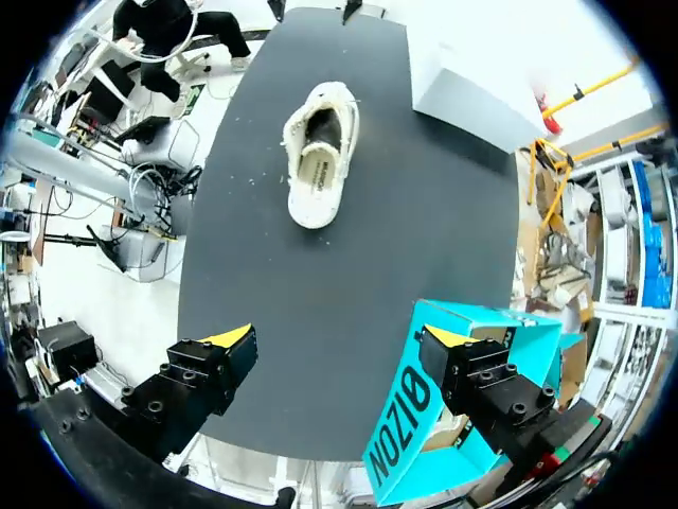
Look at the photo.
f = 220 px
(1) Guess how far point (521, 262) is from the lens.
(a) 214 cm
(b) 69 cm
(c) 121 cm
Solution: (c) 121 cm
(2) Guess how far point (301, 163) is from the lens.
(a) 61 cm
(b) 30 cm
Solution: (b) 30 cm
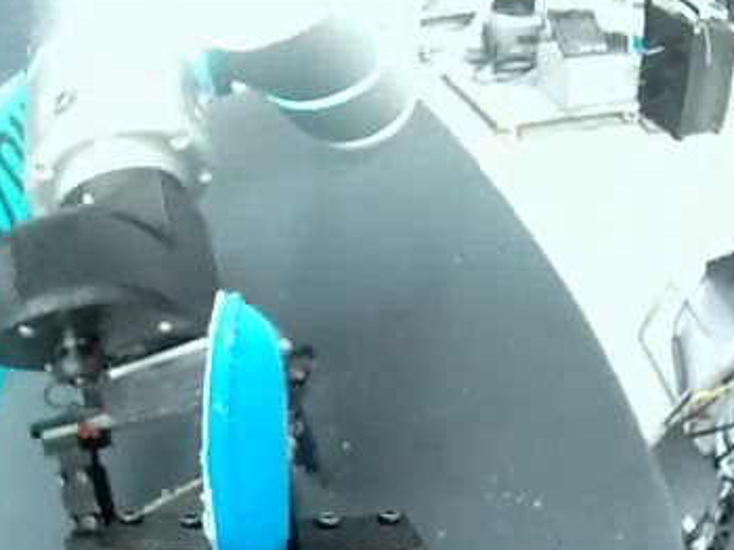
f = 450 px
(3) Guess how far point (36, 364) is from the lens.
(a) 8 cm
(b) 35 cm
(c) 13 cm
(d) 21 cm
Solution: (c) 13 cm
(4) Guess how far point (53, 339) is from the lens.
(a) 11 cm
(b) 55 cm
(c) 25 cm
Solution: (a) 11 cm
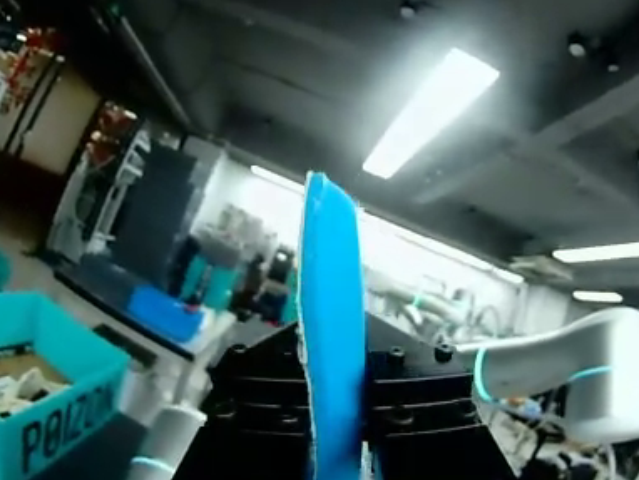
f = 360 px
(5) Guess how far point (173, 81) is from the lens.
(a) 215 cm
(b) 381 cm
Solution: (b) 381 cm
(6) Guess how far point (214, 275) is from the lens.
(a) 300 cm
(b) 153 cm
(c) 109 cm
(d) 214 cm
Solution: (d) 214 cm
